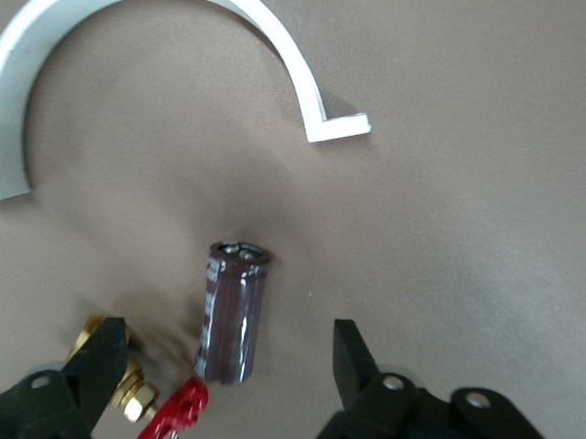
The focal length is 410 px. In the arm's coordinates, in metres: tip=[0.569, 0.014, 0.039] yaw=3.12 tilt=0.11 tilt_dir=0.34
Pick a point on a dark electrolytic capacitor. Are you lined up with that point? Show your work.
Dark electrolytic capacitor: at (238, 263)
Where the gripper would land: (236, 324)
Offset right in the image: about 0.001 m
Offset up in the image: about 0.028 m
Image right, in the arm's axes = (cos(yaw), sin(yaw)) = (cos(3.12), sin(3.12)) = (-1.000, 0.022)
Image up, in the arm's axes = (-sin(yaw), cos(yaw)) = (-0.022, -1.000)
Move = offset right * image right + offset up * image up = 0.001 * (-1.000, 0.022) + 0.028 * (-0.022, -1.000) = (-0.002, -0.028) m
New position = tip + move = (0.569, 0.014) + (-0.002, -0.028) = (0.567, -0.014) m
Distance to move = sqrt((-0.002)^2 + (-0.028)^2) = 0.028 m
Lined up (within 0.02 m)? 0.028 >= 0.02, so no
